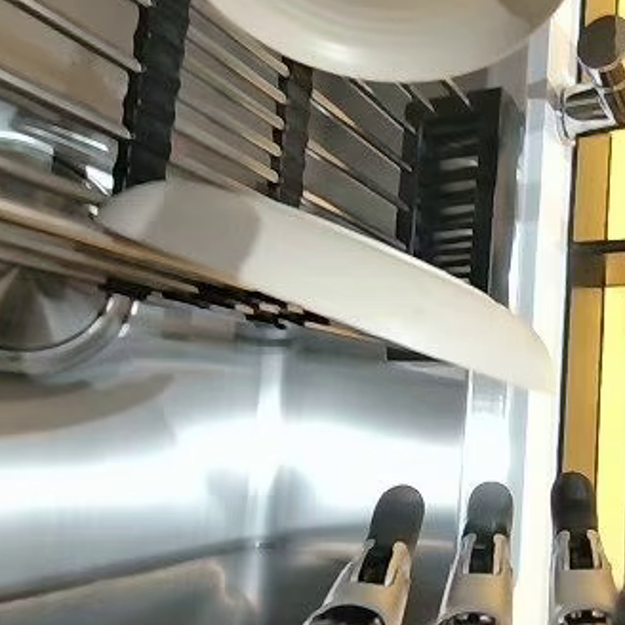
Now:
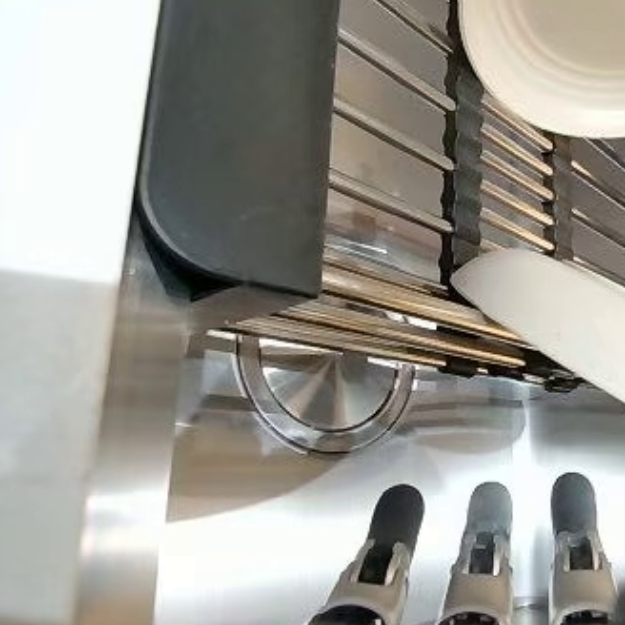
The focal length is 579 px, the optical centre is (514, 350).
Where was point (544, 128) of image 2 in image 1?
[278, 52]
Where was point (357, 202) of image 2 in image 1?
out of view
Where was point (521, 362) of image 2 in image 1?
[194, 289]
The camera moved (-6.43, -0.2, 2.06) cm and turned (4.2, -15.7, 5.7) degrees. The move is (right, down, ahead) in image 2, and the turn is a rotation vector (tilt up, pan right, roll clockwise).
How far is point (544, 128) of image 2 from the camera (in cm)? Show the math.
In image 1: (278, 52)
Lens distortion: small
With the camera's turn undone = (278, 52) rotated by (-4.2, 15.7, -5.7) degrees = (430, 138)
Disparity in x = 430 - 544 = -114 px
Pixels from centre = 430 - 514 = -84 px
Depth = (focal length · move right - pixels from centre · move ahead) / disparity = (579 · (-6.43) - (-84) · 2.06) / (-114) = (-3722.97 - (-173.04)) / (-114) = -3549.93 / (-114) = 31.1 cm
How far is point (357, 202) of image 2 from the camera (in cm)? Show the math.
In image 1: out of view, so can't triangulate
Estimated depth ≈ 22.7 cm
